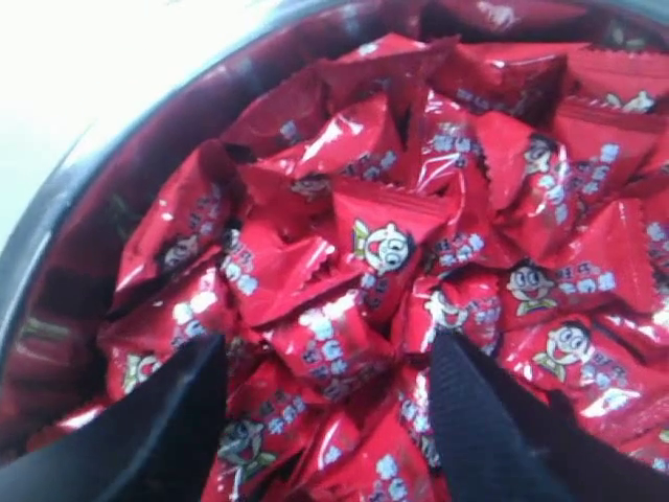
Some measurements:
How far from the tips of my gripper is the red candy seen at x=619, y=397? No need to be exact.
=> 0.07 m
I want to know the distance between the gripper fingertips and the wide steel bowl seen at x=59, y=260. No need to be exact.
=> 0.07 m
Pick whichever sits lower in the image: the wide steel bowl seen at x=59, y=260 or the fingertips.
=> the fingertips
